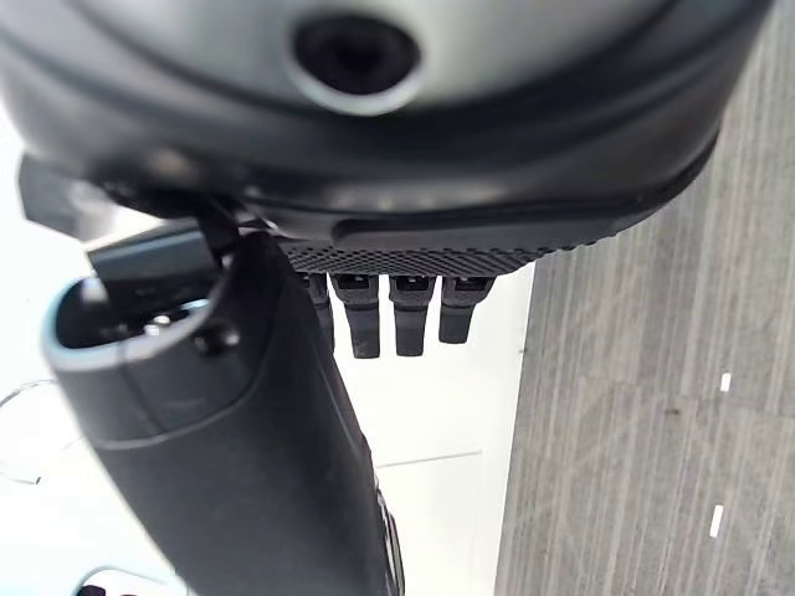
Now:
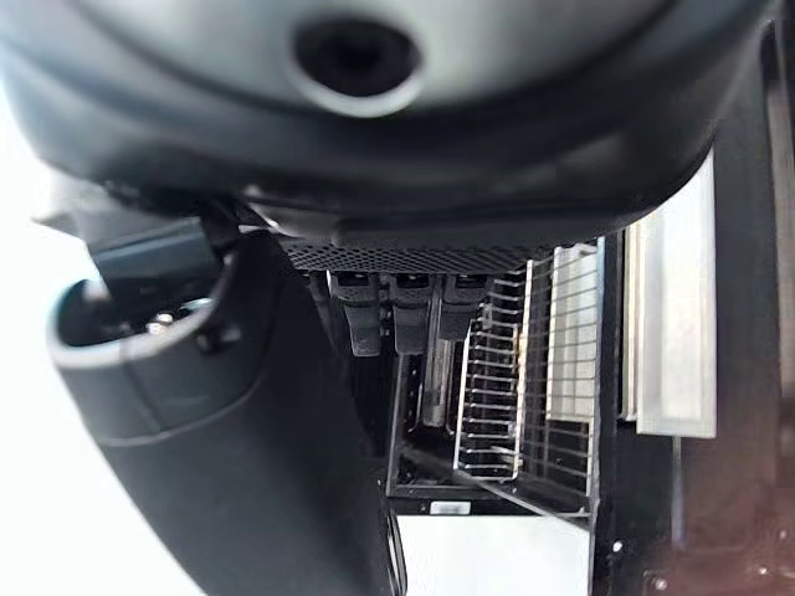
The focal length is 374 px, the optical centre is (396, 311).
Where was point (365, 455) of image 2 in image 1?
on the gripper
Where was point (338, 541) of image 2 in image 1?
on the gripper
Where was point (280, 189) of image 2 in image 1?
on the gripper
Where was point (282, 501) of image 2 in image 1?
on the gripper
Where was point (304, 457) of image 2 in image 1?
on the gripper
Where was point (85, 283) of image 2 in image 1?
on the gripper
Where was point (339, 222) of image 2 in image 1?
on the gripper
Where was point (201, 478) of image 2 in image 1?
on the gripper
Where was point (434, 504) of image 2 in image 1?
hidden
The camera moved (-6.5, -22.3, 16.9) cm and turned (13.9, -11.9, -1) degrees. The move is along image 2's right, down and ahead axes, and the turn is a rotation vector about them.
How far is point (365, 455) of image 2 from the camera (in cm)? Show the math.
In image 1: it moves with the camera, so can't triangulate
Depth by eye ≈ 8.6 cm
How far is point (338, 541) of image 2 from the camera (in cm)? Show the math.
In image 1: it moves with the camera, so can't triangulate
Depth by eye ≈ 7.3 cm
